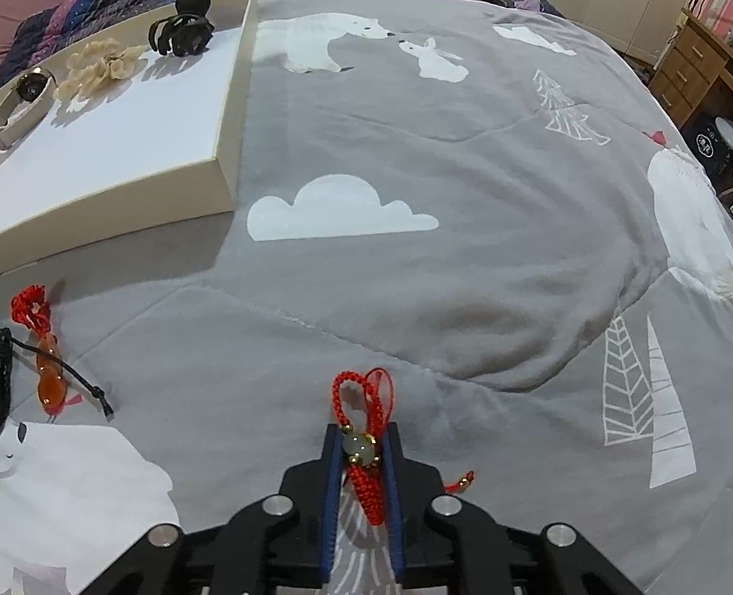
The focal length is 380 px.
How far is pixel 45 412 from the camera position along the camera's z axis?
0.386 ft

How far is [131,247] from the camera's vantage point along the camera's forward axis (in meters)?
0.152

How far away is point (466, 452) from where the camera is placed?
0.123 m

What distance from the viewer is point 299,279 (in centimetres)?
14.8

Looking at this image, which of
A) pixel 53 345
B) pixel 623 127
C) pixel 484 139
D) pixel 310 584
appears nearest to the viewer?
pixel 310 584

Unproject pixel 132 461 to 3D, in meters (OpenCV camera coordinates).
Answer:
(-0.091, 0.061, 0.114)

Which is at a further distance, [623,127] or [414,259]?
[623,127]

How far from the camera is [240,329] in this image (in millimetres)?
139

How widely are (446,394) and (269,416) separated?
6.4cm

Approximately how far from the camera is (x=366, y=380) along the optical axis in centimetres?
12.9

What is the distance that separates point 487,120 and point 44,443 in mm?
279

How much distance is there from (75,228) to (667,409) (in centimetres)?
29.3

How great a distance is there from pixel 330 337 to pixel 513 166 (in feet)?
0.420

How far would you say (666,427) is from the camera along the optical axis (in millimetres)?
126

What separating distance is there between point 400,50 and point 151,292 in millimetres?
216

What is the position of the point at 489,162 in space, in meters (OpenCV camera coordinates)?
(0.062, -0.070, 0.177)

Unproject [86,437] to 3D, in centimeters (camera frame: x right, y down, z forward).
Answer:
(-11.6, 5.5, 11.6)

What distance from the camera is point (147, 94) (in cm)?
20.3

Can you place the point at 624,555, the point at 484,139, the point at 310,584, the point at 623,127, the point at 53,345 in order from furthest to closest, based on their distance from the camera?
the point at 623,127 → the point at 484,139 → the point at 53,345 → the point at 624,555 → the point at 310,584

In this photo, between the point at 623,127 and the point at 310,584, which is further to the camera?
the point at 623,127

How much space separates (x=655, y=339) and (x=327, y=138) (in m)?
0.193

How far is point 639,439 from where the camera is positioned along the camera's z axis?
4.91 inches

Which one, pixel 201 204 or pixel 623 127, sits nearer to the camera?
pixel 201 204
